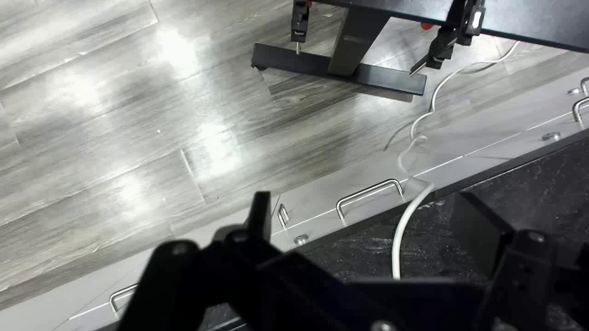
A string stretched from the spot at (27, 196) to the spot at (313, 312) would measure 5.2ft.
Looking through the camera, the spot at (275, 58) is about 4.0ft away.
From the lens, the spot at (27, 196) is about 4.2ft away.
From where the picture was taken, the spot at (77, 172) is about 4.2ft away.
